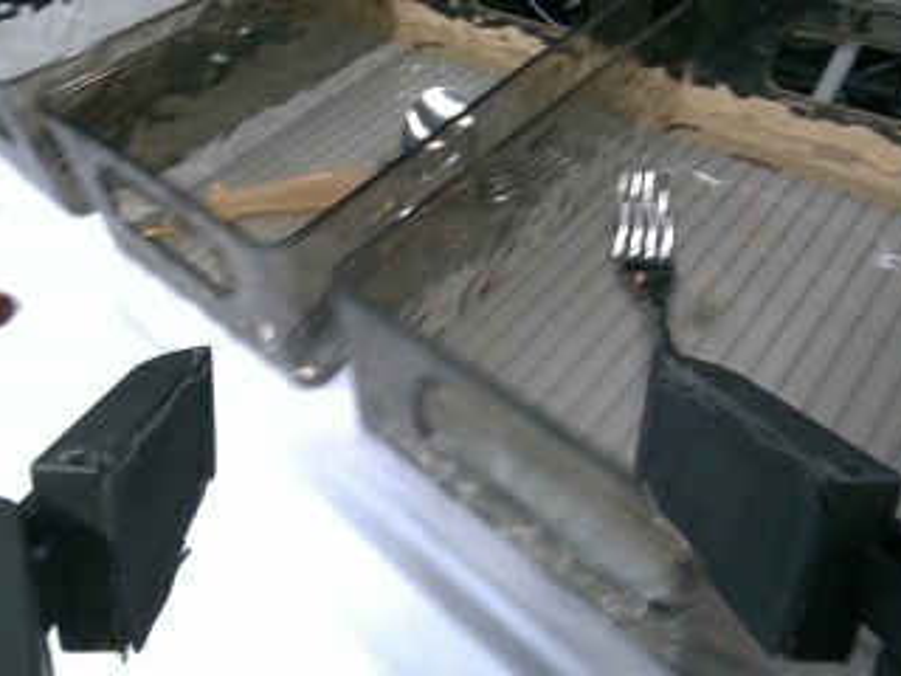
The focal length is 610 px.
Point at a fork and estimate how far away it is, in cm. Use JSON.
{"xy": [643, 232], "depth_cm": 27.9}
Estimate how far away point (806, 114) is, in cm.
28.6
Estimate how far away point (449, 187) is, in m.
0.20
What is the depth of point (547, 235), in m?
0.28
